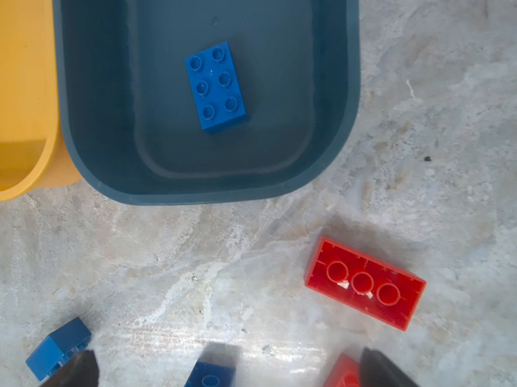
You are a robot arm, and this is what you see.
Input: Which way do you tap the blue lego near [211, 71], left or right in this view, to close the gap between it and the long red lego near [358, 279]?
Output: right
Input: Would pulling the long red lego near [358, 279] toward the blue lego near [211, 71] mean dragging it to the right in the image?
Output: no
